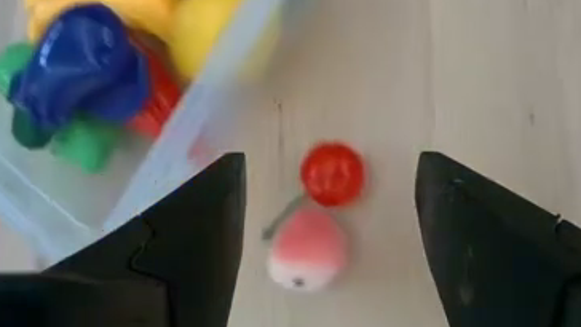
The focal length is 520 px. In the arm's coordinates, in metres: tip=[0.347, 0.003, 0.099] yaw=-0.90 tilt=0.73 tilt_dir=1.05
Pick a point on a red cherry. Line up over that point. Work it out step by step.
Red cherry: pixel (332, 173)
Spot straight below the gripper: (398, 217)
Error right in the picture ≈ -0.021 m
Error up in the picture ≈ 0.015 m
Picture right, in the arm's axes = (cos(yaw), sin(yaw)) = (cos(-0.90), sin(-0.90)) = (0.622, -0.783)
Picture up, in the arm's axes = (-sin(yaw), cos(yaw)) = (0.783, 0.622)
Move = error right * picture right + error up * picture up = -0.021 * (0.622, -0.783) + 0.015 * (0.783, 0.622) = (-0.001, 0.026) m
New position = tip + move = (0.347, 0.003) + (-0.001, 0.026) = (0.346, 0.029) m
Length of the move = sqrt((-0.001)^2 + 0.026^2) = 0.026 m
Lined up before moving (within 0.02 m)? 0.026 >= 0.02, so no
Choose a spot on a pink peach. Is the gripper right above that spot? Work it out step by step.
Pink peach: pixel (305, 251)
Spot straight below the gripper: (398, 217)
Error right in the picture ≈ -0.031 m
Error up in the picture ≈ -0.014 m
Picture right, in the arm's axes = (cos(yaw), sin(yaw)) = (cos(-0.90), sin(-0.90)) = (0.622, -0.783)
Picture up, in the arm's axes = (-sin(yaw), cos(yaw)) = (0.783, 0.622)
Move = error right * picture right + error up * picture up = -0.031 * (0.622, -0.783) + (-0.014) * (0.783, 0.622) = (-0.030, 0.016) m
New position = tip + move = (0.347, 0.003) + (-0.030, 0.016) = (0.317, 0.019) m
Length of the move = sqrt((-0.030)^2 + 0.016^2) = 0.034 m
Lined up (within 0.02 m)? 0.034 >= 0.02, so no
